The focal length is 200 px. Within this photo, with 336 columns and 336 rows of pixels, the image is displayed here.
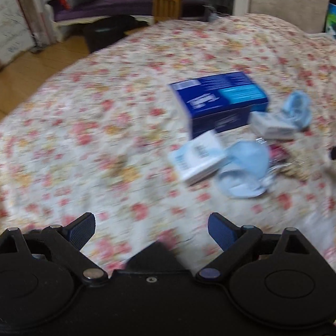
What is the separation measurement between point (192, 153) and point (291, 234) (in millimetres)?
186

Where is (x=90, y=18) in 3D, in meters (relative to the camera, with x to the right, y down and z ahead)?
(-0.623, -1.265, 1.210)

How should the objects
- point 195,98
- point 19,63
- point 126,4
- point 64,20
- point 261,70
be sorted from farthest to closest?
point 19,63 > point 64,20 > point 126,4 > point 261,70 > point 195,98

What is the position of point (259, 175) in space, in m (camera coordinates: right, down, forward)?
(0.118, 0.009, 0.236)

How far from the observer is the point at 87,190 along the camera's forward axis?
279 millimetres

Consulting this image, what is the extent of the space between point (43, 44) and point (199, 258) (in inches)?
98.79

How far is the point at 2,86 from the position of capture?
127.6 centimetres

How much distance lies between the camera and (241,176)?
0.243 meters

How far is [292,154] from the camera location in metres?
0.288

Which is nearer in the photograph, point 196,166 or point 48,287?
point 48,287

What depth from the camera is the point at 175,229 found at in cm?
24.7

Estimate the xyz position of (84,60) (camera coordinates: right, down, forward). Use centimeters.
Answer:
(-25.3, -33.6, 50.8)

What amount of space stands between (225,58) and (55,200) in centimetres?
52.1

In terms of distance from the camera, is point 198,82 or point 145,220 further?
point 198,82

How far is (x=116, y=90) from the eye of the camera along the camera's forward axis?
1.249 feet

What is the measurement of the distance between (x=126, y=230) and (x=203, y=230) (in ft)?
0.333

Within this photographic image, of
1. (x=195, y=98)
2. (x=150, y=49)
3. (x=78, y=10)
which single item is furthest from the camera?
(x=78, y=10)

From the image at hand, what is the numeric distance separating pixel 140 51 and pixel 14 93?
1.374m

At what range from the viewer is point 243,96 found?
289mm

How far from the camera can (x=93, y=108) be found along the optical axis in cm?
35.3

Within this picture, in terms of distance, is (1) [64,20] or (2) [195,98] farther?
(1) [64,20]

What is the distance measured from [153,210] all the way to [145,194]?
0.026 metres

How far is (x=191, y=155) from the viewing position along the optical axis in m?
0.259
